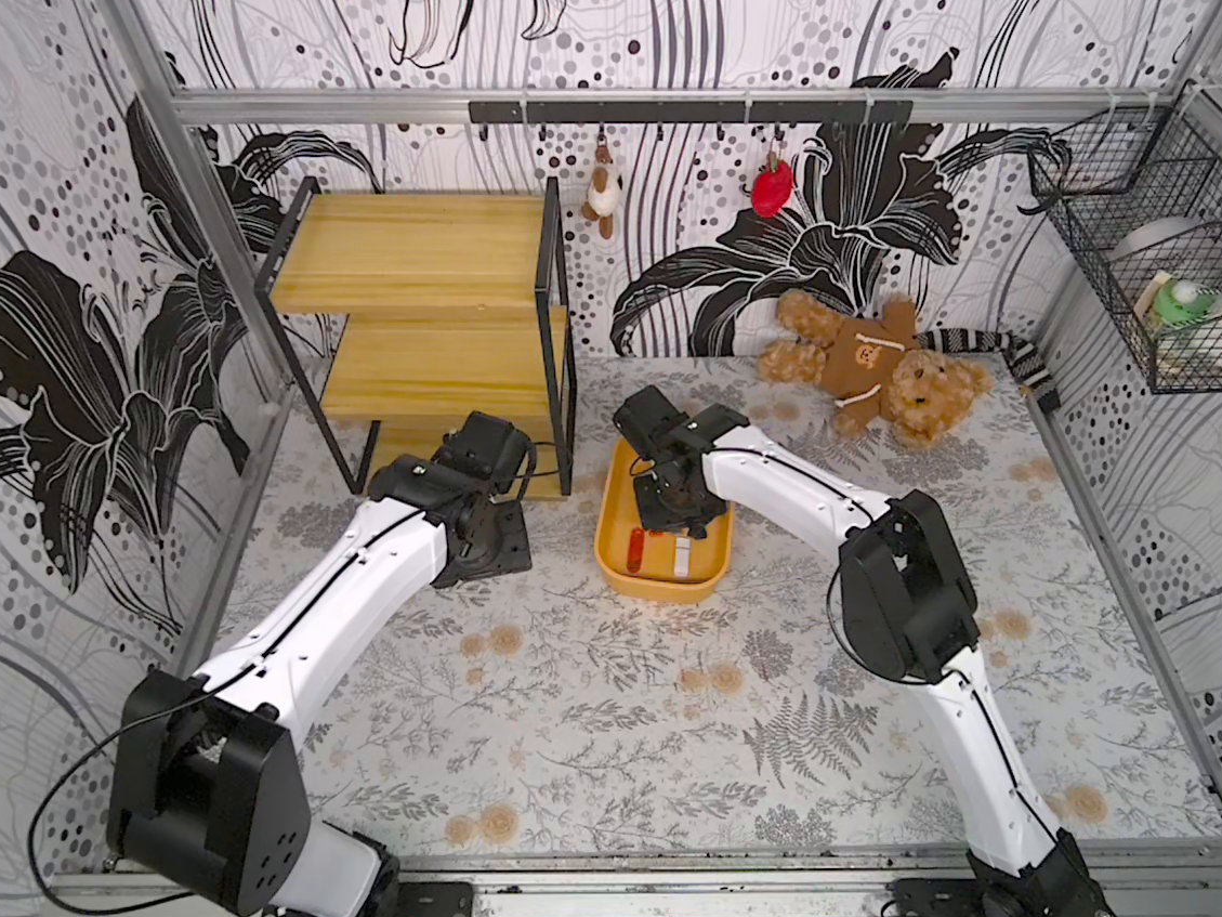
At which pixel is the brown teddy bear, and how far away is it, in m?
(874, 367), 1.117 m
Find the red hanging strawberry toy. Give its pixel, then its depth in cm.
(771, 188), 96.1 cm
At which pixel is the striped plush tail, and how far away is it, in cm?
(1027, 363), 122.7 cm
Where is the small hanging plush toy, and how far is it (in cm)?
(601, 202), 96.0 cm
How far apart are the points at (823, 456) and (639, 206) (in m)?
0.43
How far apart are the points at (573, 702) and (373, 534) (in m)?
0.44
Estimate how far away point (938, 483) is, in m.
1.09
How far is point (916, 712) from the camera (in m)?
0.65
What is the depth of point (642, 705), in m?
0.90
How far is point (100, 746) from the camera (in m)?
0.41
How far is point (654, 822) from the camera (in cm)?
81.3
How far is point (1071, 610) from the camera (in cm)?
96.4
